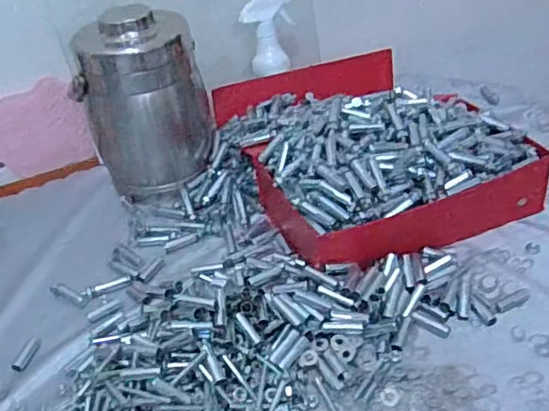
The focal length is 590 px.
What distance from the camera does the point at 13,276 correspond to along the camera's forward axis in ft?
2.335

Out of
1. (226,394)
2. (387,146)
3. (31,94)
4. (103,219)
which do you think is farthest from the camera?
(31,94)

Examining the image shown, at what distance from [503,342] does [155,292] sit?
0.368 meters

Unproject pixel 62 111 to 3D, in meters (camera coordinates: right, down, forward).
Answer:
(-0.322, -0.143, 0.905)

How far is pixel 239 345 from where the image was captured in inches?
21.90

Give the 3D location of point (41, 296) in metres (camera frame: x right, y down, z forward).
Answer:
(-0.270, 0.106, 0.677)

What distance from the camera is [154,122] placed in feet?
2.534

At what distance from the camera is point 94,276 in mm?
701

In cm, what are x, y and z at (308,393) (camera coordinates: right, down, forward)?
(3.1, 17.1, 53.1)

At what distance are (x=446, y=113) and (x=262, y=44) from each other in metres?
0.311

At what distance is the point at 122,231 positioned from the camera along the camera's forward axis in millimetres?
764

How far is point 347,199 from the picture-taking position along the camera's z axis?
24.88 inches

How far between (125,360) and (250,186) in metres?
0.314

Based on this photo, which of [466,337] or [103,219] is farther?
[103,219]

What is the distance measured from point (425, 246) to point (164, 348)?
1.014 feet

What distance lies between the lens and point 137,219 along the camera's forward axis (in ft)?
2.562

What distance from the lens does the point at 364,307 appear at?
0.592 metres

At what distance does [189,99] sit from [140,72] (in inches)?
2.91

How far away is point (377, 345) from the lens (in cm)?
56.8

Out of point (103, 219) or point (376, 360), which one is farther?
point (103, 219)

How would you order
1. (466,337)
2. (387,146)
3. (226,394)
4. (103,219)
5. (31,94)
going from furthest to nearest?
(31,94) → (103,219) → (387,146) → (466,337) → (226,394)

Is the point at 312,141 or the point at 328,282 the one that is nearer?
the point at 328,282

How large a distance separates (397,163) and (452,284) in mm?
143
